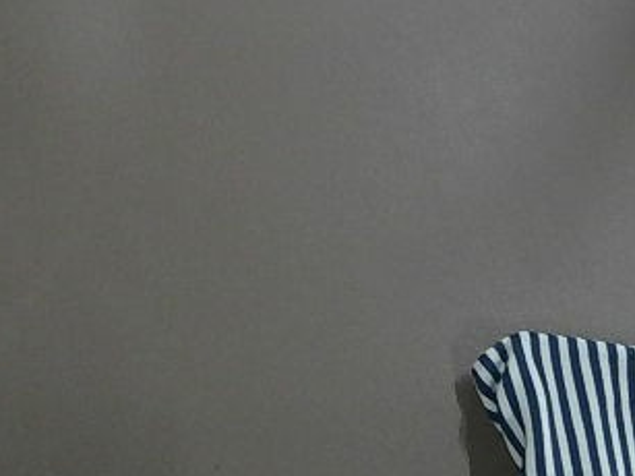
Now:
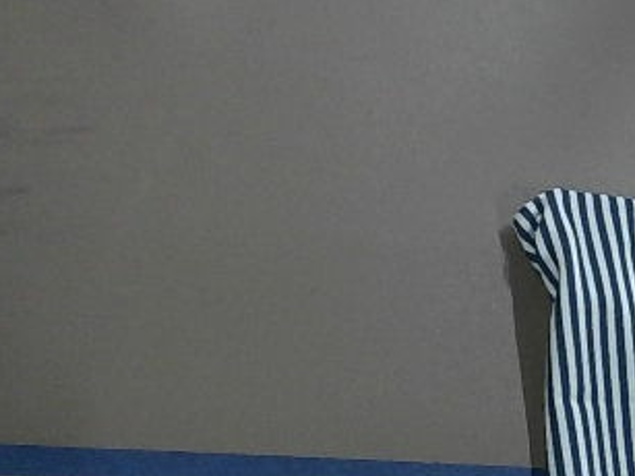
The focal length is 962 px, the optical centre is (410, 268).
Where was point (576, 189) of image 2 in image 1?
[547, 331]
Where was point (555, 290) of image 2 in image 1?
[521, 461]
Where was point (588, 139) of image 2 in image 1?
[563, 266]
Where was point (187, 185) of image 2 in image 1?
[61, 335]
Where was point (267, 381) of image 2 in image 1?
out of view
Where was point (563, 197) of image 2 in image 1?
[531, 342]
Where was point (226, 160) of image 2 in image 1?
[114, 302]
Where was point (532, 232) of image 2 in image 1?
[494, 386]
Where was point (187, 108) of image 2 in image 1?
[69, 238]
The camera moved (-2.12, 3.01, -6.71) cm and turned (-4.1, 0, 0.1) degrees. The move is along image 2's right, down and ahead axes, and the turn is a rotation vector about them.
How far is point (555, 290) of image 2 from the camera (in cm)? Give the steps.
Match in image 1: (521, 461)
Lens distortion: small
With the camera's turn undone = (521, 461) rotated by (4.1, 0, -0.1) degrees = (520, 390)
Parallax in y = 390 − 290 = 100 px
Pixels from centre = 390 − 268 = 122 px
Depth = (focal length × move down − pixels from centre × move ahead) ÷ parallax = (962 × 3.01 − 122 × (-6.71)) ÷ 100 = (2895.62 − (-818.62)) ÷ 100 = 3714.24 ÷ 100 = 37.1 cm
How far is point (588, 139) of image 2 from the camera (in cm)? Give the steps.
Match in image 1: (563, 266)
Lens distortion: small
With the camera's turn undone = (563, 266) rotated by (4.1, 0, -0.1) degrees = (563, 197)
Parallax in y = 197 − 139 = 58 px
Pixels from centre = 197 − 268 = -71 px
Depth = (focal length × move down − pixels from centre × move ahead) ÷ parallax = (962 × 3.01 − (-71) × (-6.71)) ÷ 58 = (2895.62 − 476.41) ÷ 58 = 2419.21 ÷ 58 = 41.7 cm
